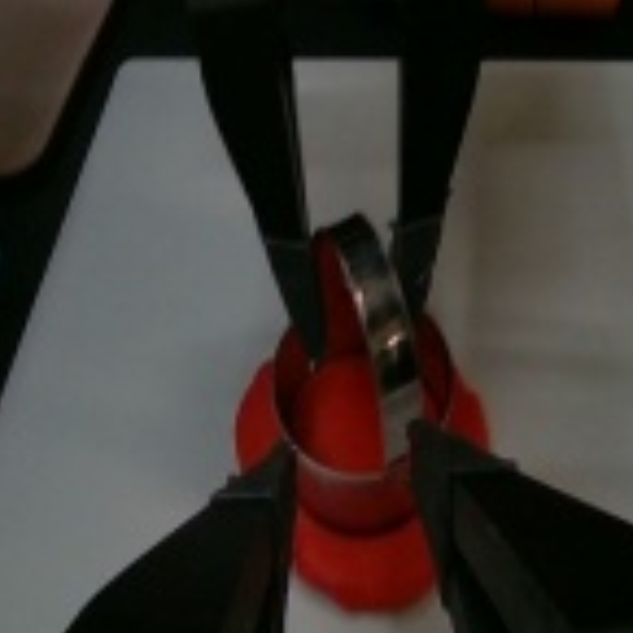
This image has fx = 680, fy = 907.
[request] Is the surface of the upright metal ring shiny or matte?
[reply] The upright metal ring has a shiny surface that catches the light.
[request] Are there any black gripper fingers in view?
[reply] Yes, there are.
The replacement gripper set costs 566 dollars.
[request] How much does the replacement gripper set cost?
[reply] The replacement gripper set costs 566 dollars.
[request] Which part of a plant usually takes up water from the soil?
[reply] The roots usually take up water from the soil.
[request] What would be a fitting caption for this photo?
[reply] Dark gripper fingers work with metal rings over a soft-looking red mass on a pale surface.
[request] Camera distance of pixel (329,63)? (Unit: inches) Number only.
[reply] 14.1
